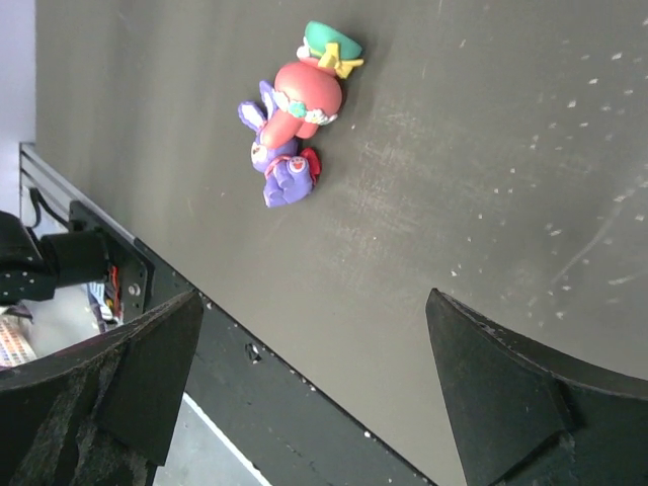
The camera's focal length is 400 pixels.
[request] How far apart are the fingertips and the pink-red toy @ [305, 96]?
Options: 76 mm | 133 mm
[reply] 133 mm
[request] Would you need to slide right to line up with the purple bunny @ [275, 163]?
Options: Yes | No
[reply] No
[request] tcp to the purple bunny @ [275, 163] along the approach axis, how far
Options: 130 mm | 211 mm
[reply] 130 mm
